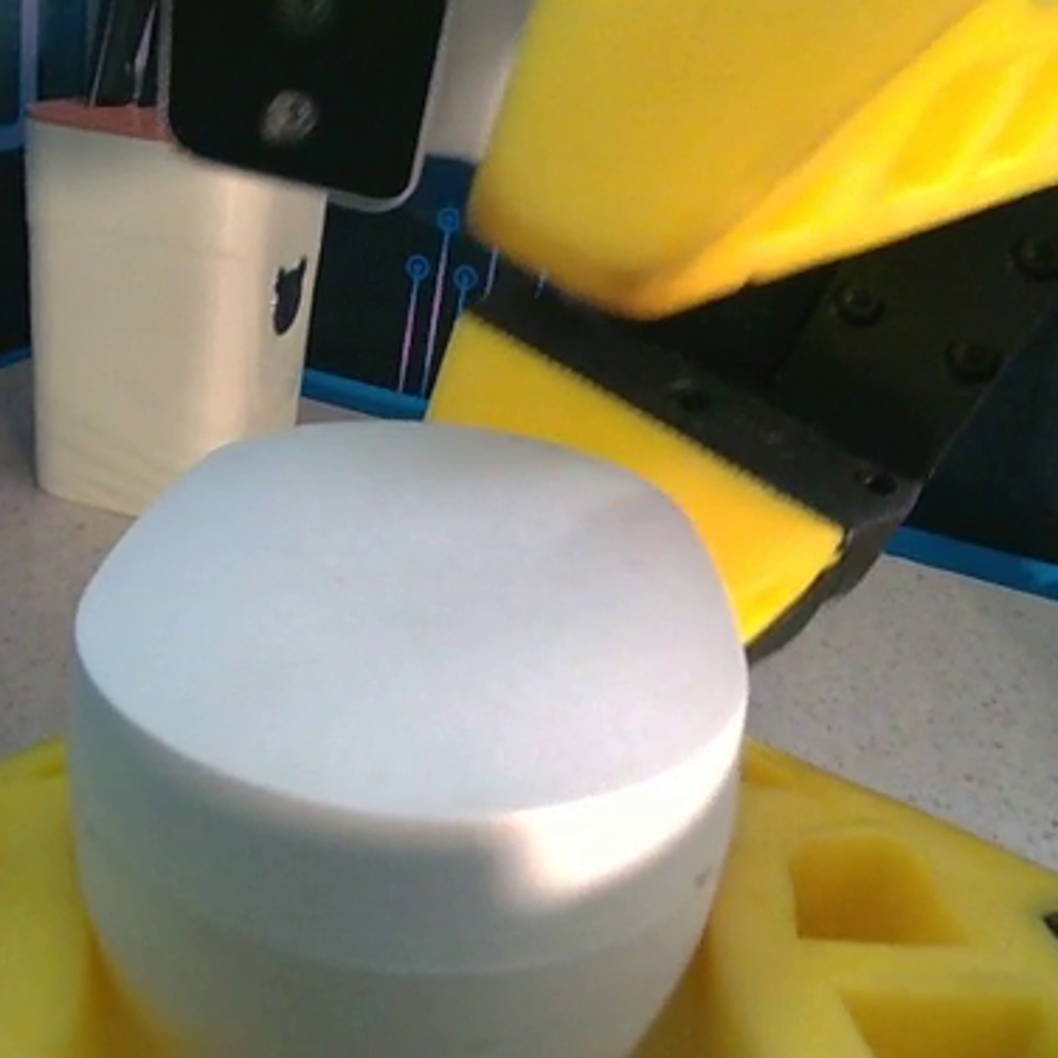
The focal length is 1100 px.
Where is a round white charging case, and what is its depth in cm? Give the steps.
Location: (412, 676)
Opposite edges: (71, 742), (738, 742)
Size in pixels = 738 - 71 = 667 px
Real size ≈ 3.4 cm
Distance from the camera = focal length · real size / size in pixels = 1100 · 3.4 / 667 = 5.6 cm
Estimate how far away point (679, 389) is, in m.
0.15
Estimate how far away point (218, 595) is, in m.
0.06
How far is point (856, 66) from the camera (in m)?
0.07
